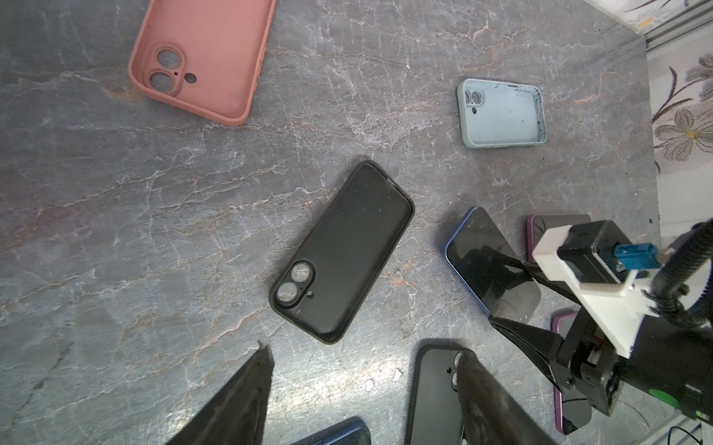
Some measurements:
Does dragging the pink case located at 204,58 rightward take it away from the middle of the image? No.
Would the pink case located at 204,58 appear on the left or right if this photo were shown unmirrored? Left.
